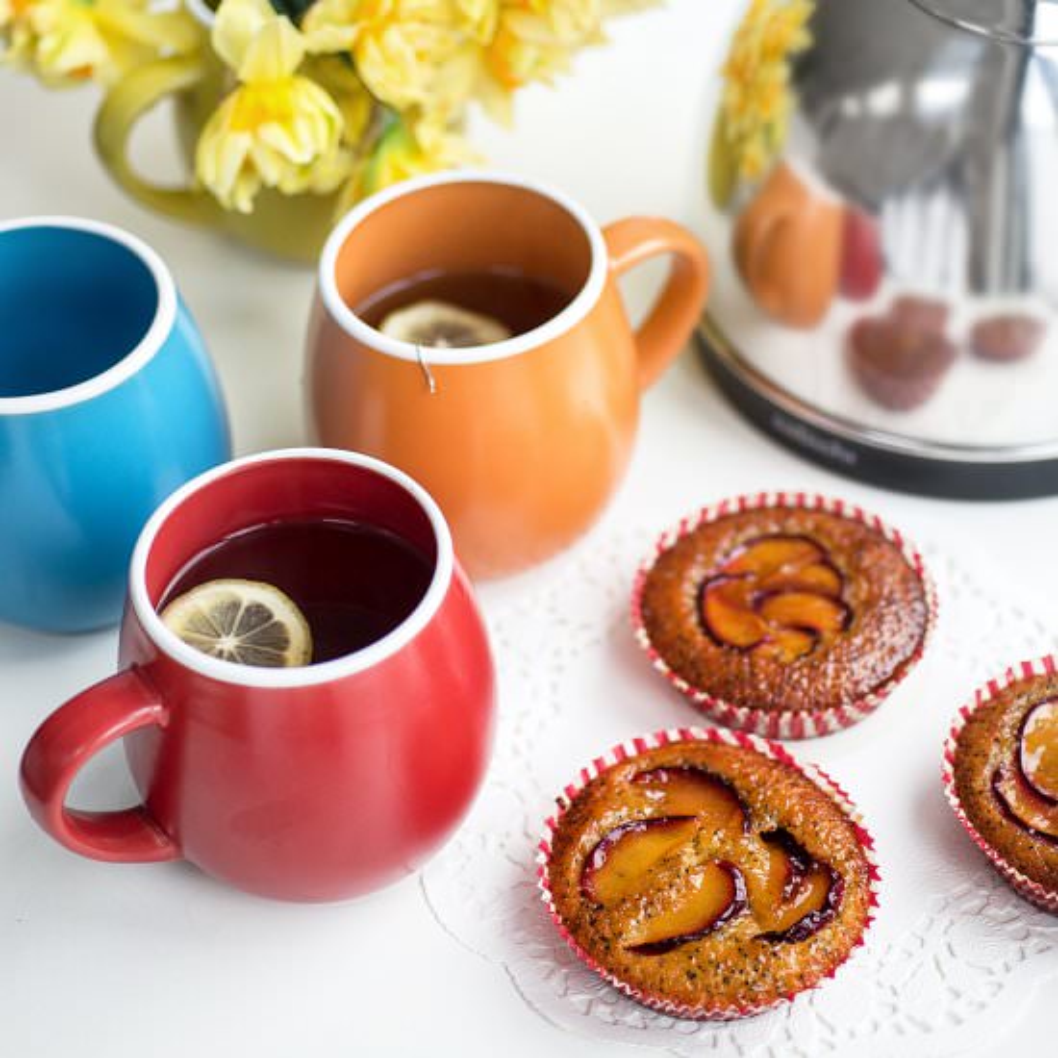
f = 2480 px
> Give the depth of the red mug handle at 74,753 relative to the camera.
From the look of it, the red mug handle at 74,753 is 56.1cm from the camera.
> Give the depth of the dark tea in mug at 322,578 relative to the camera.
From the look of it, the dark tea in mug at 322,578 is 61.9cm from the camera.
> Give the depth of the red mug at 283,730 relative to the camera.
From the look of it, the red mug at 283,730 is 56.6cm from the camera.
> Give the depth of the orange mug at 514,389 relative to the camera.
From the look of it, the orange mug at 514,389 is 63.9cm from the camera.
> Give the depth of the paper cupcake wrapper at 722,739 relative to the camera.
From the look of it, the paper cupcake wrapper at 722,739 is 64.7cm from the camera.
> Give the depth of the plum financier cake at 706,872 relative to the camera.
From the look of it, the plum financier cake at 706,872 is 61.0cm from the camera.
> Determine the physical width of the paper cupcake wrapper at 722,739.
The estimated width of the paper cupcake wrapper at 722,739 is 7.7cm.
